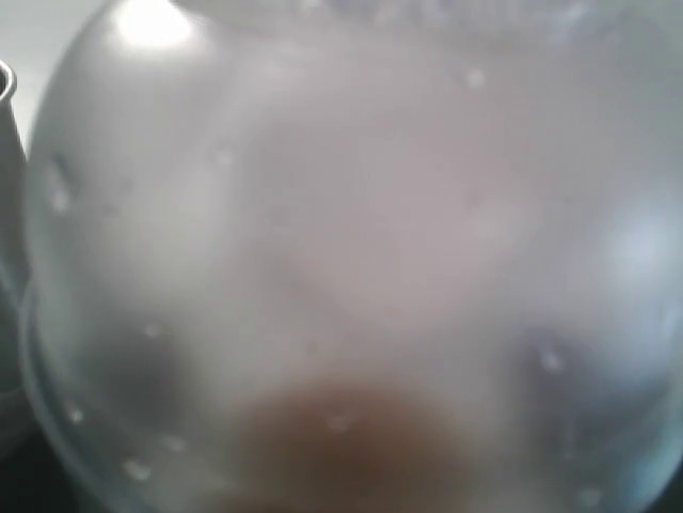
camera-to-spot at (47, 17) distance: 580 mm.
